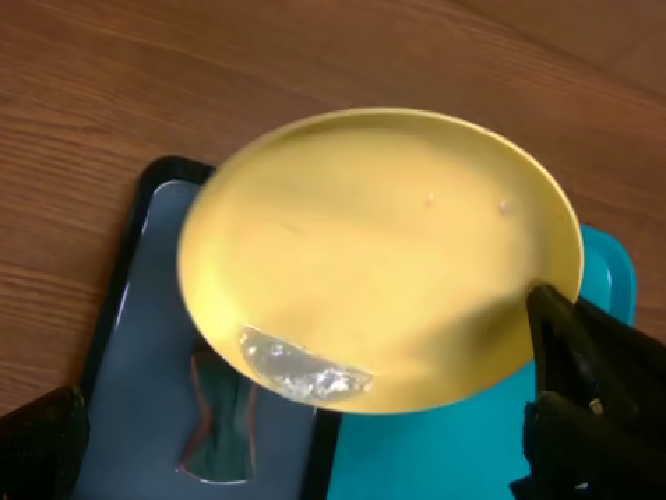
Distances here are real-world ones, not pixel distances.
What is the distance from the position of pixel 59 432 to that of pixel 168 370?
0.267 metres

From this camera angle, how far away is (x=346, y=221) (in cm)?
20.2

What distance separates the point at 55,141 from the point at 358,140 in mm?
275

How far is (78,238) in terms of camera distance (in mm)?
330

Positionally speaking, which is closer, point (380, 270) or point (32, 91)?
point (380, 270)

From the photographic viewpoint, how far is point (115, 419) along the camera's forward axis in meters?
0.316

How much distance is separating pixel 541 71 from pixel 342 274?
0.421 m

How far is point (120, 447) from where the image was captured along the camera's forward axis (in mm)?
314

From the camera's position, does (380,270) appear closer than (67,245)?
Yes

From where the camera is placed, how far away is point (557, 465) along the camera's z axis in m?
0.086

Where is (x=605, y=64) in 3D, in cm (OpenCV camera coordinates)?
(31.7, -21.6, 54.2)

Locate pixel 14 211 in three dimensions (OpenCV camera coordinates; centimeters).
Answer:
(-23.3, -2.8, 31.7)

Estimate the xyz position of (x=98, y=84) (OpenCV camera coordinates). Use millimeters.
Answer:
(-188, -132, 351)

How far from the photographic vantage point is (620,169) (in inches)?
20.78

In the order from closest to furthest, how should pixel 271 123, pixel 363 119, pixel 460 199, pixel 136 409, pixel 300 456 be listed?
pixel 363 119 < pixel 460 199 < pixel 136 409 < pixel 300 456 < pixel 271 123

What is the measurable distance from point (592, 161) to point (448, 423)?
13.05 inches

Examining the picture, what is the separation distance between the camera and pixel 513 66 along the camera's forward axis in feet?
1.636

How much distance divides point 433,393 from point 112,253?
0.250 meters

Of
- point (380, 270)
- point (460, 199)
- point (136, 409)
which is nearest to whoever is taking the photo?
point (460, 199)

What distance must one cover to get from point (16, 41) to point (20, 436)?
381mm

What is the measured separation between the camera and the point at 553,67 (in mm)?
518

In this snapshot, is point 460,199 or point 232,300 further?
point 232,300

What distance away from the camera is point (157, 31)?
0.374 m
